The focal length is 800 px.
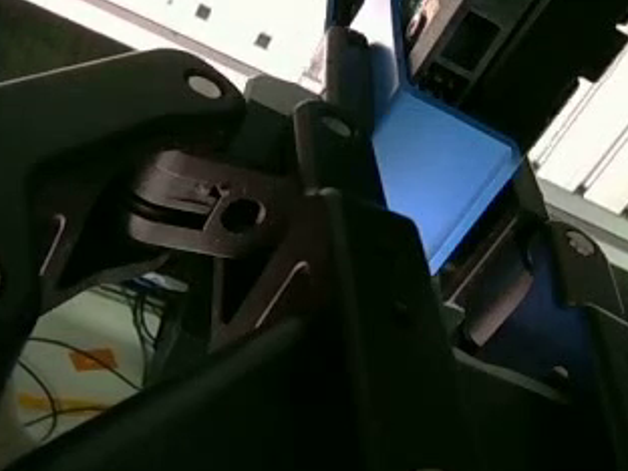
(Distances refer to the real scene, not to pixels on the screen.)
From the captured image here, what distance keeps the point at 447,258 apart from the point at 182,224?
0.179 feet

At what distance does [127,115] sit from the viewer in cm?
9.9

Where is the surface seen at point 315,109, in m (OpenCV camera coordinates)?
(0.000, -0.019, 0.118)

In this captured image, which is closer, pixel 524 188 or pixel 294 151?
pixel 294 151

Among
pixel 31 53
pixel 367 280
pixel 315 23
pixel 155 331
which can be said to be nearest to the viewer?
pixel 367 280

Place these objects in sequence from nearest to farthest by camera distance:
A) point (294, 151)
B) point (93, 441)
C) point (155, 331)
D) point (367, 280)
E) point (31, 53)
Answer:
point (93, 441) < point (367, 280) < point (294, 151) < point (31, 53) < point (155, 331)

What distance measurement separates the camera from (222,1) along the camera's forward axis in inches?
18.62

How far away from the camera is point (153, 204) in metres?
0.11

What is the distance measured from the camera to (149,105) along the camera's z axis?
103mm

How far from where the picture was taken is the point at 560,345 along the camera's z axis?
11.0 centimetres

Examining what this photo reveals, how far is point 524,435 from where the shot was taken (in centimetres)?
8.8

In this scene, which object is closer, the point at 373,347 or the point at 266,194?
the point at 373,347

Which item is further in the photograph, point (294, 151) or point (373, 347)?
point (294, 151)

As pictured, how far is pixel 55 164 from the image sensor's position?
0.09 metres

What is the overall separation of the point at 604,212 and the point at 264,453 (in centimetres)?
52.0

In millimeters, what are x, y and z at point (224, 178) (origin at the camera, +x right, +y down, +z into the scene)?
(-12, -8, 112)

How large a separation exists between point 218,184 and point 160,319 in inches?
54.81

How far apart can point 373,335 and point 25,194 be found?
0.126ft

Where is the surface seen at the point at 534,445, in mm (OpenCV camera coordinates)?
(24, 23, 88)

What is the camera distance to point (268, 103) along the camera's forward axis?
0.12m

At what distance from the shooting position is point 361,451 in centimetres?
7.2

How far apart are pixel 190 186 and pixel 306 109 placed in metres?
0.02

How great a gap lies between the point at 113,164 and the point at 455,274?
2.87 inches
